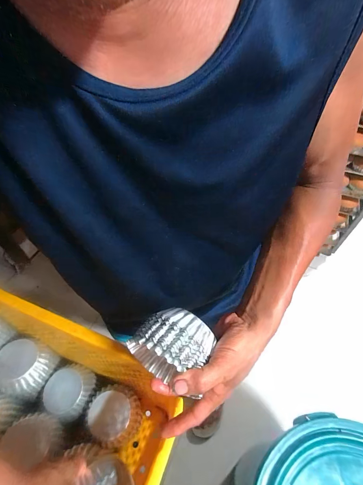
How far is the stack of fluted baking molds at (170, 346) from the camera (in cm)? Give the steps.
Opposite edges: (199, 318), (147, 371)
True span ≈ 9.2 cm
Span in the image = √((199 - 147)² + (371 - 318)²) = 74 px
Focal length ≈ 250 px
Distance from the camera = focal length · true span / span in the image = 250 · 9.2 / 74 = 31.1 cm
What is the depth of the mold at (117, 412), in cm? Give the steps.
Opposite edges: (115, 384), (114, 448)
True span ≈ 12.1 cm
Span in the image = √((115 - 114)² + (448 - 384)²) = 64 px
Distance from the camera = focal length · true span / span in the image = 250 · 12.1 / 64 = 47.3 cm
